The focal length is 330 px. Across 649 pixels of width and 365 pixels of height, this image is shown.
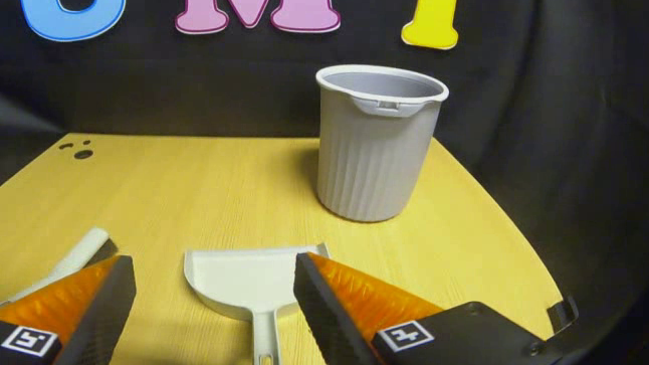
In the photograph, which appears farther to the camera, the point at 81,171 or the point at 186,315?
the point at 81,171

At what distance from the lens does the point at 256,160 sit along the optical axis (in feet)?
2.32

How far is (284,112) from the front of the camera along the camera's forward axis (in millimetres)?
703

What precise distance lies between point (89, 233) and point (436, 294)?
0.50 meters

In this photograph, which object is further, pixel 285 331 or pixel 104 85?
pixel 104 85

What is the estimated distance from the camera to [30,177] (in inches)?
18.97

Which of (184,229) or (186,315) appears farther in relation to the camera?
(184,229)

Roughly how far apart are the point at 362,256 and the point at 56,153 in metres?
0.74

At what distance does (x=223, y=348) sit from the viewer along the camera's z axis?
31.6 centimetres

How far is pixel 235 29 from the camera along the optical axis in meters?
0.54

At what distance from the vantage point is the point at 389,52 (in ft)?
2.13

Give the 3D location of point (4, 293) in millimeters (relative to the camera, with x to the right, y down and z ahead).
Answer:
(-399, 214, 254)

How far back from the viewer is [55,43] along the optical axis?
447 mm

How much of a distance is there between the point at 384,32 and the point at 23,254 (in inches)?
32.42

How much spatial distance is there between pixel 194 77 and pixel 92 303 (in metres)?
0.62

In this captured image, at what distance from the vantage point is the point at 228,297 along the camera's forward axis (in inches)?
14.61

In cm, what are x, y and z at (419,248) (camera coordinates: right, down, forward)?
(16.4, 12.7, 51.2)
